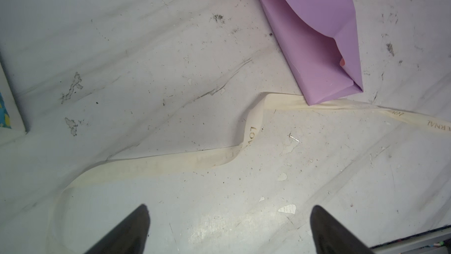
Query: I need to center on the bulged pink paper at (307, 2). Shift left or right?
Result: Right
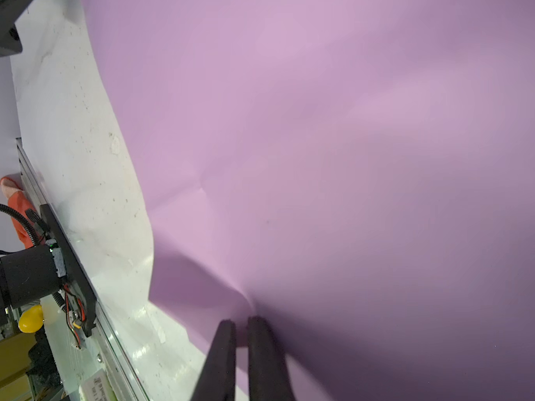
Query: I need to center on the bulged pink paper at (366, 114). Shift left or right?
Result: Right
